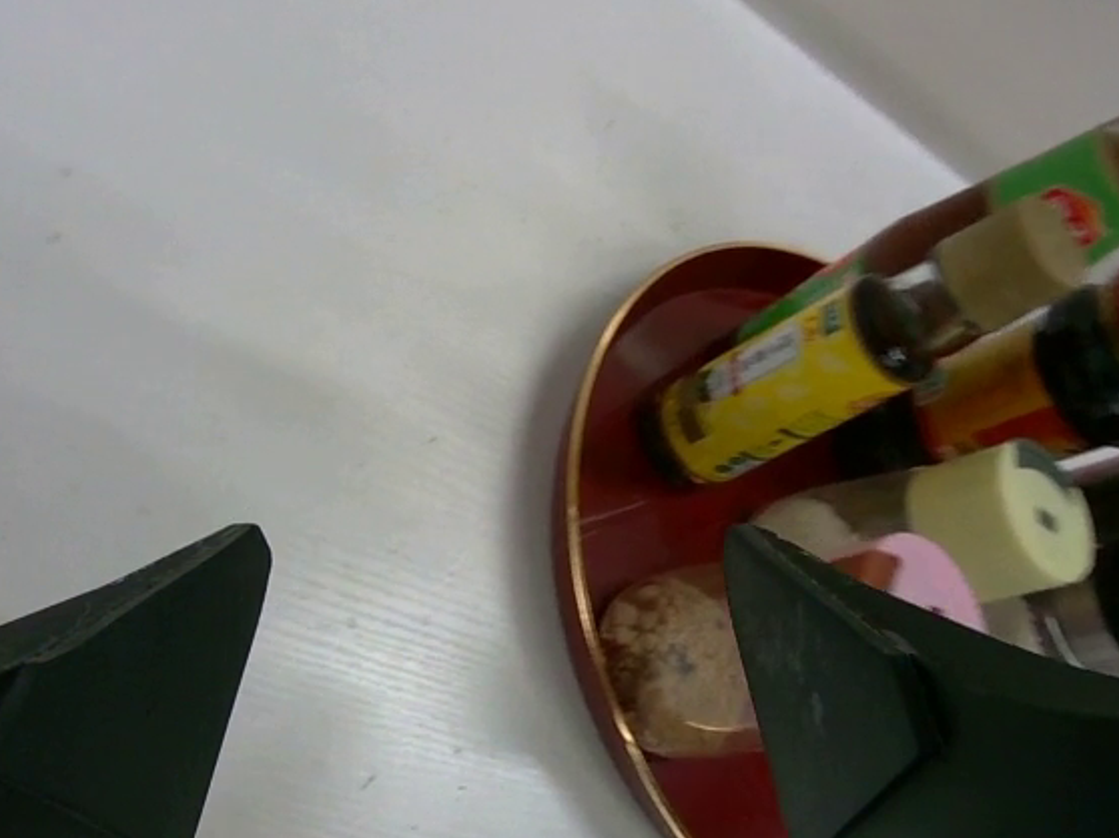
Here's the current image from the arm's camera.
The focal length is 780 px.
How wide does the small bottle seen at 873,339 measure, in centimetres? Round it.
4

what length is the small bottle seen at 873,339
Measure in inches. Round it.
6

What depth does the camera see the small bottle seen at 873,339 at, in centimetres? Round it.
23

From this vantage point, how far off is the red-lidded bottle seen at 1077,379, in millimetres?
283

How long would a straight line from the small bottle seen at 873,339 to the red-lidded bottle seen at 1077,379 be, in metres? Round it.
0.11

